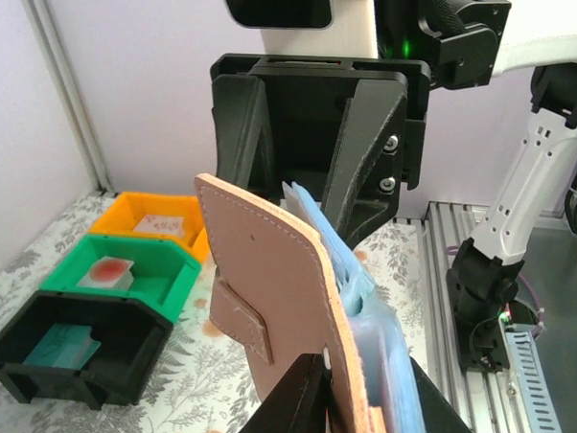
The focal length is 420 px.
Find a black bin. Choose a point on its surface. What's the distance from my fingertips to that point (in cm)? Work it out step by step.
Where the fingertips would meet: at (357, 378), depth ≈ 9.5 cm
Black bin: at (131, 330), depth ≈ 58.4 cm
Ahead = object depth - fingertip depth = 58.4 - 9.5 = 48.9 cm
Right of the fingertips ≈ -31.1 cm
Down from the fingertips ≈ 11.1 cm
Total distance = √(ahead² + right² + down²) = √(48.9² + (-31.1)² + 11.1²) = 59.0 cm
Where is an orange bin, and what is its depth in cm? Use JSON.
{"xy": [134, 205], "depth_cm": 74.2}
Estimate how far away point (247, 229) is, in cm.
11.4
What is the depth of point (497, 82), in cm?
73.8
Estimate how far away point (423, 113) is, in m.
0.19
